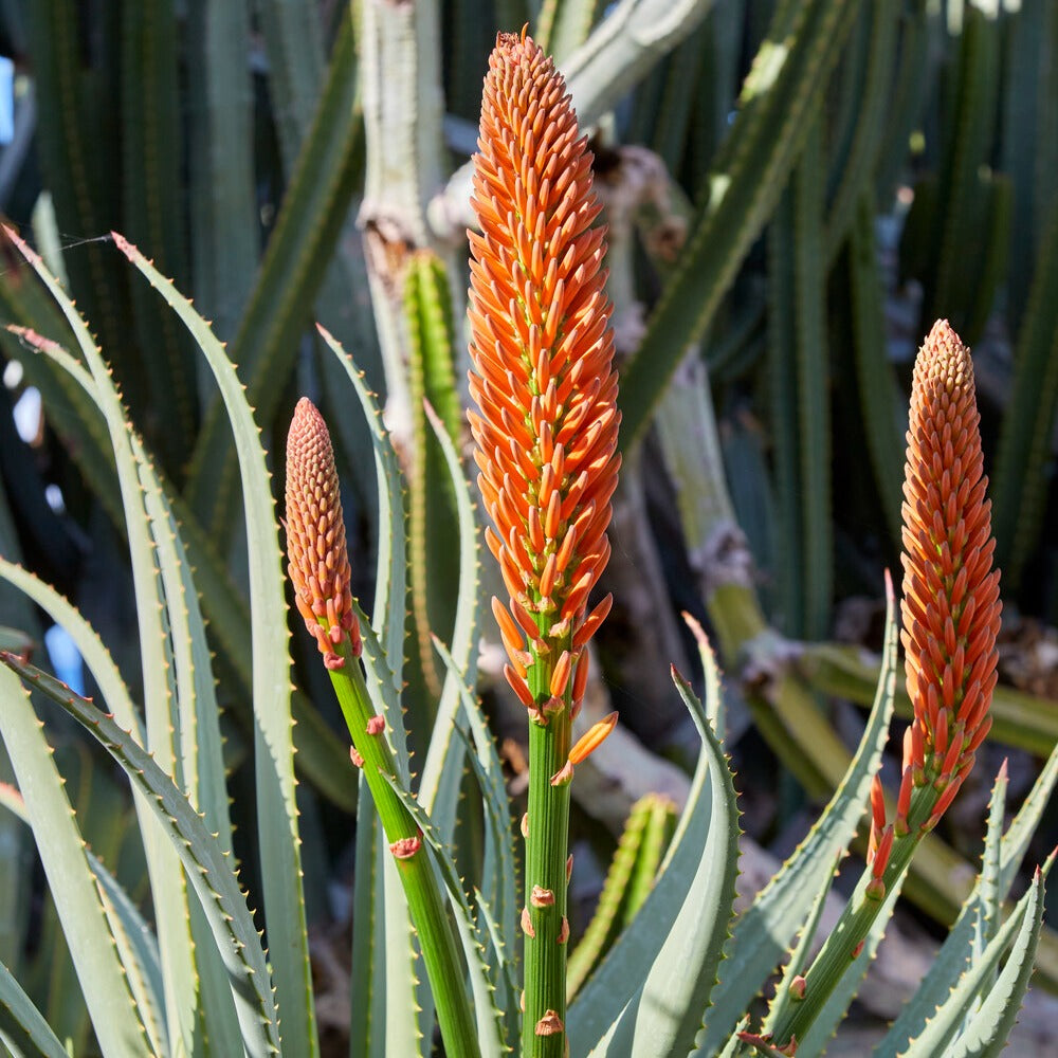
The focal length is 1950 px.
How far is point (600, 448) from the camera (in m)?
0.78
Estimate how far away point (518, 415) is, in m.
0.78
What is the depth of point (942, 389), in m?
0.82
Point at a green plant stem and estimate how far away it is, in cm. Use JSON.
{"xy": [853, 926], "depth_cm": 88.6}
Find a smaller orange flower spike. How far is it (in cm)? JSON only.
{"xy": [947, 569], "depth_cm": 82.7}
